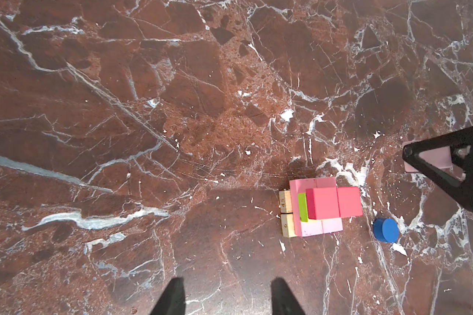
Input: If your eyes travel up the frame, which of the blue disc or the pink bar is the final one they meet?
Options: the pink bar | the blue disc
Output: the pink bar
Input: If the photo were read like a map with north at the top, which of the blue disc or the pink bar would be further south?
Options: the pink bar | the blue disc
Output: the blue disc
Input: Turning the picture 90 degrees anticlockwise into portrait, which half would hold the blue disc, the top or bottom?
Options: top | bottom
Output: top
